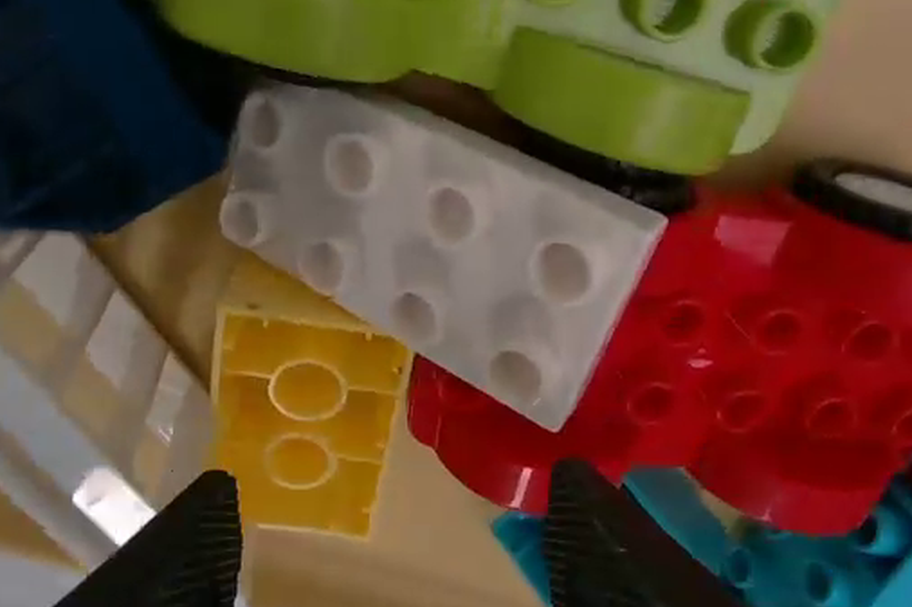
forward distance from the fingertips along the gripper's axis to the white block located at 429,233: 21 mm
fingertips → the yellow block located at 305,424: 34 mm
lateral move to align with the white block located at 429,233: right 5 mm
